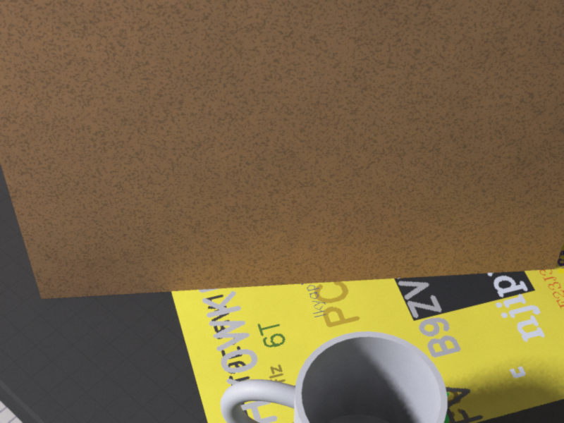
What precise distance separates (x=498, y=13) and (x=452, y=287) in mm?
191

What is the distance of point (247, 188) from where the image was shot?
1.697 feet

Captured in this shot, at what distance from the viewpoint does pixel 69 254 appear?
0.55m

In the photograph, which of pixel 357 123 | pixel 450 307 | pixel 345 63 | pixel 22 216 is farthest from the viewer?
pixel 450 307

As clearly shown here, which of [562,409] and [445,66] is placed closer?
[445,66]

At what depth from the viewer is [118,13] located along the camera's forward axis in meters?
0.43

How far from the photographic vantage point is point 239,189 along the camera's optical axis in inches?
20.38

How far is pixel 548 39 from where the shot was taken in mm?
457

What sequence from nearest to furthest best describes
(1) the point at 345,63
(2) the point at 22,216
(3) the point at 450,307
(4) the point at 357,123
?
1. (1) the point at 345,63
2. (4) the point at 357,123
3. (2) the point at 22,216
4. (3) the point at 450,307

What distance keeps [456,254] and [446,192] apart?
2.16 inches

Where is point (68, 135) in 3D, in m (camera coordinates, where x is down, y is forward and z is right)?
(-0.037, 0.479, -0.102)

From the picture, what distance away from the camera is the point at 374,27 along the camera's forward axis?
0.44 meters

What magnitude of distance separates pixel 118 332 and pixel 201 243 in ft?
0.23

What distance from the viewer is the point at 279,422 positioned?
52.3 centimetres

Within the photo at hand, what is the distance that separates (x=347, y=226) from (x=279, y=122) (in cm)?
8.9

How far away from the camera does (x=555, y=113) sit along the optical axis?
493mm

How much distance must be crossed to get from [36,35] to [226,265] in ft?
0.61

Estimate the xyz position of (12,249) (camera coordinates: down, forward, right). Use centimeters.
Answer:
(2.3, 60.0, -16.2)

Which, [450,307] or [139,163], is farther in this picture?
[450,307]

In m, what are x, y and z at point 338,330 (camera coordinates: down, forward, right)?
(0.067, 0.561, 0.031)

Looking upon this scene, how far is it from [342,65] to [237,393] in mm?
159

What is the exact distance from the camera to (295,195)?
1.720 feet
